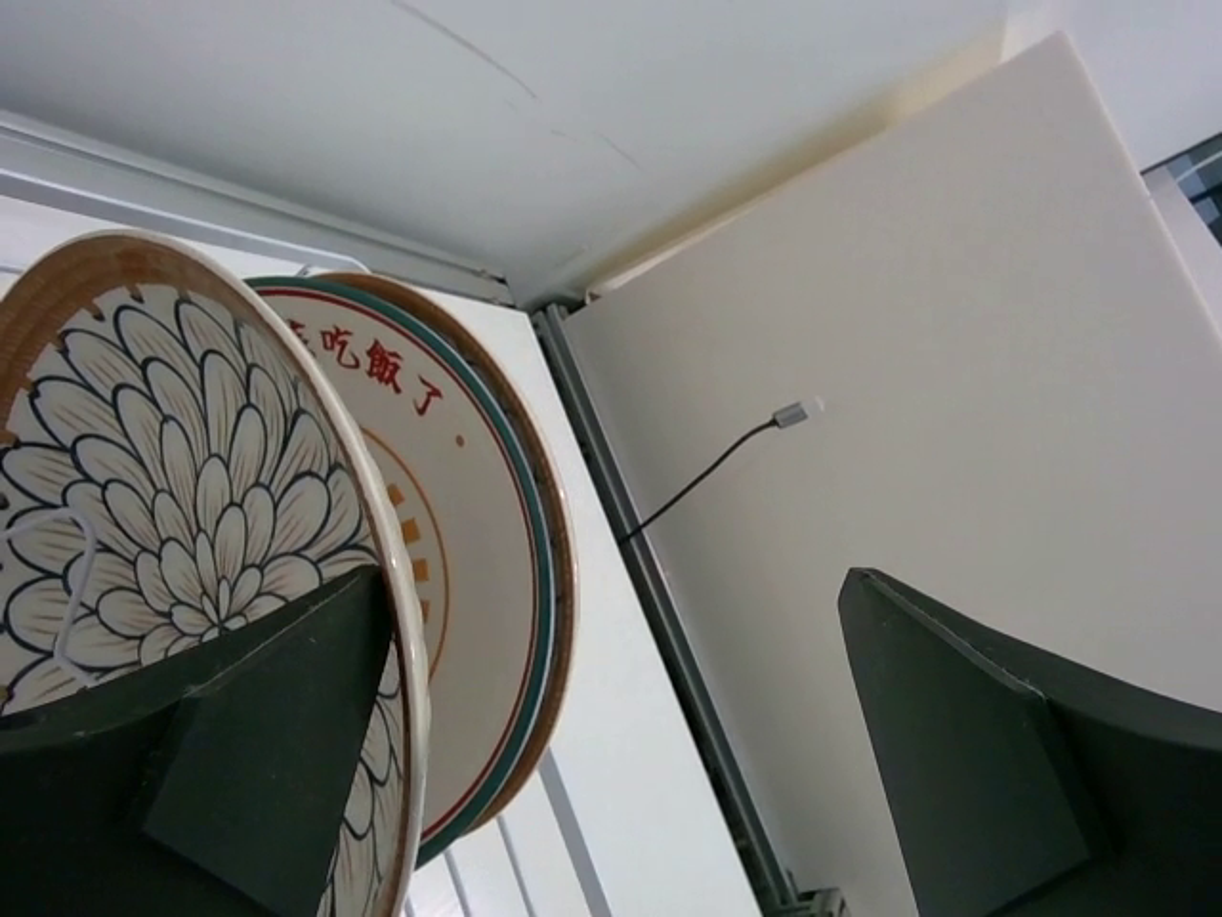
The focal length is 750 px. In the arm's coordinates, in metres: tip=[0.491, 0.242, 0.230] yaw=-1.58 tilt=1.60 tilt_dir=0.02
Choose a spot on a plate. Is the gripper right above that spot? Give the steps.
Plate: pixel (440, 434)
Going straight down, the gripper lands at: (25, 834)
Gap right in the image ≈ -0.001 m
Gap up in the image ≈ 0.081 m
Image right, in the arm's axes = (cos(yaw), sin(yaw)) = (cos(-1.58), sin(-1.58)) = (-0.009, -1.000)
Image up, in the arm's axes = (-sin(yaw), cos(yaw)) = (1.000, -0.009)
Move = gap right * image right + gap up * image up = -0.001 * (-0.009, -1.000) + 0.081 * (1.000, -0.009) = (0.081, 0.000) m
Target = tip + move = (0.491, 0.242) + (0.081, 0.000) = (0.572, 0.242) m
Length of the move = sqrt(0.081^2 + 0.000^2) = 0.081 m
Lined up (within 0.02 m)? 0.081 >= 0.02, so no
